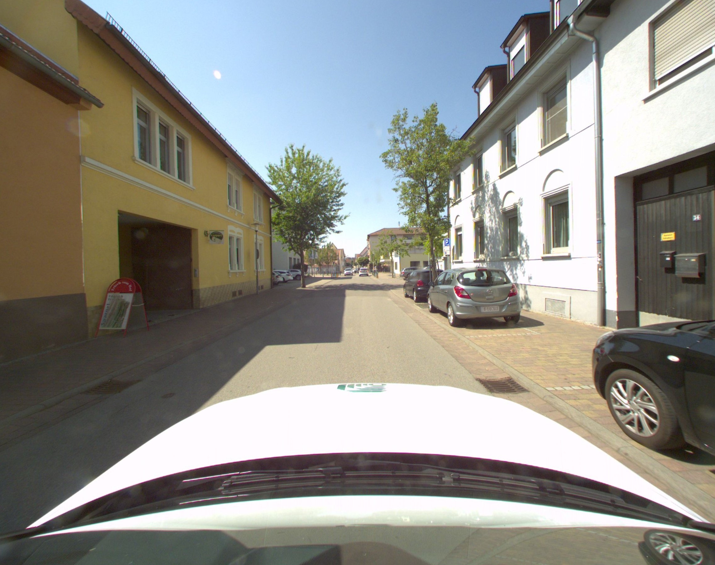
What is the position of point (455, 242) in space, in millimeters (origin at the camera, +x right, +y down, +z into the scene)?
(5370, -2175, 16579)

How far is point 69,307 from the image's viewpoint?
21.7 ft

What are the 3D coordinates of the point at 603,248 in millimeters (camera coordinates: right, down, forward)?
(5716, -792, 7002)

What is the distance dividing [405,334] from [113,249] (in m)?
7.86

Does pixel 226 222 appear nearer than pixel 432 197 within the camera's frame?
No

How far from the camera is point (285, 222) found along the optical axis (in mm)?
24110

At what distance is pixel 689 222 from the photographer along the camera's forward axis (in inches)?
218

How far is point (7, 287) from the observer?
214 inches

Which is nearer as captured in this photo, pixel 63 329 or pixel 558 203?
pixel 63 329

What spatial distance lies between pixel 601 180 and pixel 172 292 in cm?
1470

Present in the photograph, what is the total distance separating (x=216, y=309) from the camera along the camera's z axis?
1370 cm

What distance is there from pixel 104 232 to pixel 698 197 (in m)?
12.7

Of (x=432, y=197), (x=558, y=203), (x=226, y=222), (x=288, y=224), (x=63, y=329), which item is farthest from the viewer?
(x=288, y=224)

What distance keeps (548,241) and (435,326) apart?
175 inches

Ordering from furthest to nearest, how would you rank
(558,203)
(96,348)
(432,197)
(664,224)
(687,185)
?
1. (432,197)
2. (558,203)
3. (96,348)
4. (664,224)
5. (687,185)

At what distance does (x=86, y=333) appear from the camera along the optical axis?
6954 mm

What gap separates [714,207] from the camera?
204 inches

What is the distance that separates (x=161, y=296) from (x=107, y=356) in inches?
255

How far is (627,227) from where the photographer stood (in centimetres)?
666

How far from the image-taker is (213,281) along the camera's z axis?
45.3 feet

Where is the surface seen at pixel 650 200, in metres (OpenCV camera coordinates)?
(6.13, -1.70, 6.26)

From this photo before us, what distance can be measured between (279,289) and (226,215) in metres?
10.4

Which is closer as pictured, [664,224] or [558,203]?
[664,224]
